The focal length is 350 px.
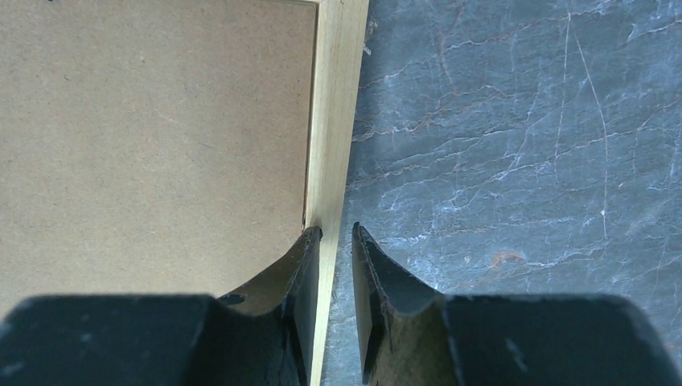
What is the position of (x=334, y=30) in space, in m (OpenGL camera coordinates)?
(-0.002, 0.055, -0.116)

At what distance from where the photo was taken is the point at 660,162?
0.545 feet

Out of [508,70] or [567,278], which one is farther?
[567,278]

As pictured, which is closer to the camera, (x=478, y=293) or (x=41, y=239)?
(x=41, y=239)

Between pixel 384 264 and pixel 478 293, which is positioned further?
pixel 478 293

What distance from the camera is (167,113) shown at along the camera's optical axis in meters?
0.13

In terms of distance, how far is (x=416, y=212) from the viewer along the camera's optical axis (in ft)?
0.56

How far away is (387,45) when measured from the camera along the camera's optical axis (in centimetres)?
12.8

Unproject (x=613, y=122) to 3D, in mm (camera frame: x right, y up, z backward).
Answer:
(122, 32, -153)

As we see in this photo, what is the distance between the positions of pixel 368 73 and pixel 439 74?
28mm

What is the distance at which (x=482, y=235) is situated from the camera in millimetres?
182

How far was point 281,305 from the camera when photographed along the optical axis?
0.07 metres

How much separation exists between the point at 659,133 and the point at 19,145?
0.880ft

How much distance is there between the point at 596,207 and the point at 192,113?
19.7 centimetres

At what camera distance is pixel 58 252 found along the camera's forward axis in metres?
0.16

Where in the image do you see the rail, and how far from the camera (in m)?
(334, 96), 0.126 m

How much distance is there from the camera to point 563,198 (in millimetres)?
173

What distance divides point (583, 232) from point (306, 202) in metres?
0.15
